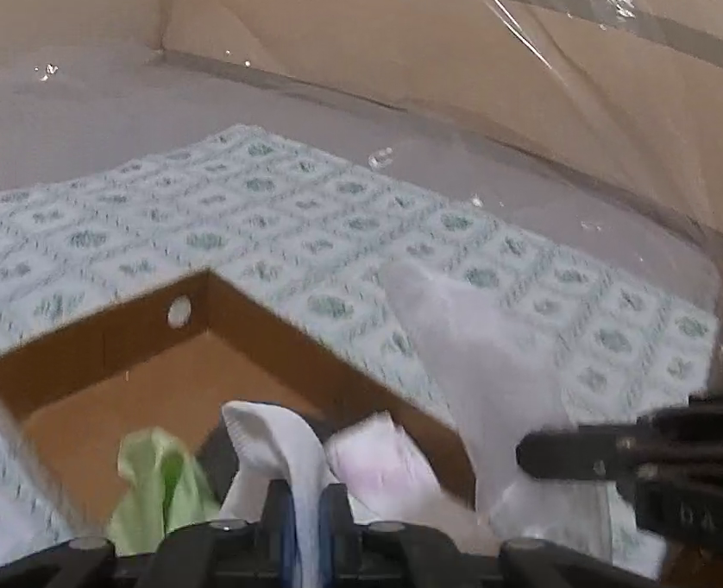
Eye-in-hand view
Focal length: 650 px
depth to the white sock near <273, 449>: 13.1 centimeters
the surface at <536, 312> or the surface at <63, 527> farther away: the surface at <536, 312>
depth reading for the surface at <519, 72>: 121.3 centimeters
distance from camera to the surface at <169, 233>: 72.7 centimeters
